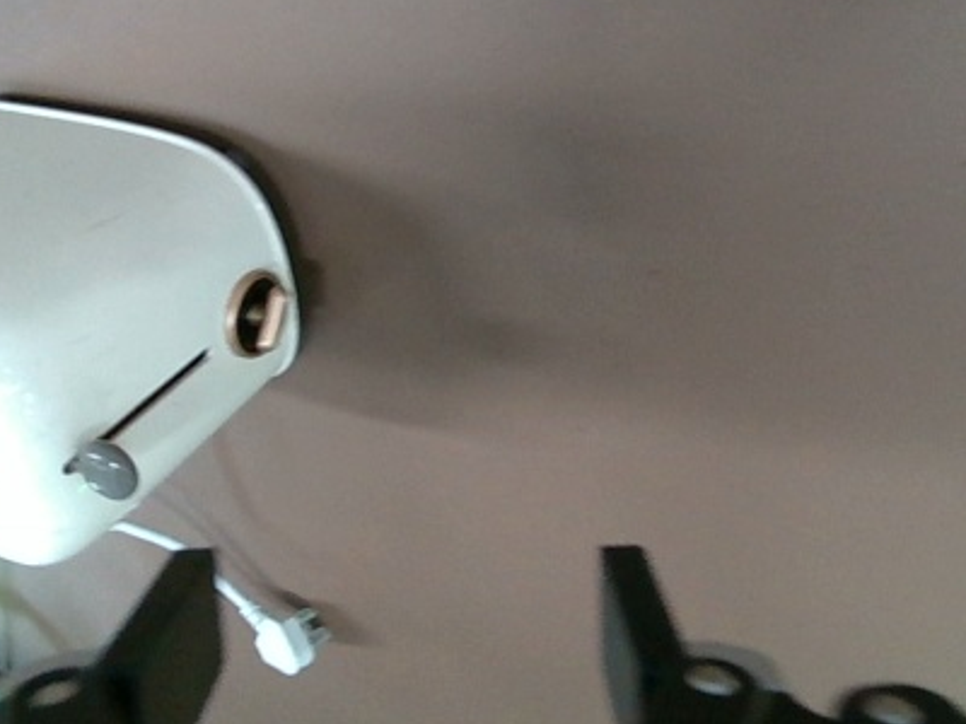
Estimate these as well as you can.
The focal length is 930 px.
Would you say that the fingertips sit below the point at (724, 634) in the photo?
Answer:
No.
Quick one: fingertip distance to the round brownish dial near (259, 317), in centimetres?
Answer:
Distance is 26.8 centimetres.
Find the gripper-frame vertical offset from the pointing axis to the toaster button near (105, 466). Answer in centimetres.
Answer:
Go 4.7 centimetres down.
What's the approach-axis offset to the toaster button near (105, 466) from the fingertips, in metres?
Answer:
0.166 metres from the fingertips.
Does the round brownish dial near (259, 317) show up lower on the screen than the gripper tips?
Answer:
No.
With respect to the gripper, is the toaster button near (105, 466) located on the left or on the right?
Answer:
Left.
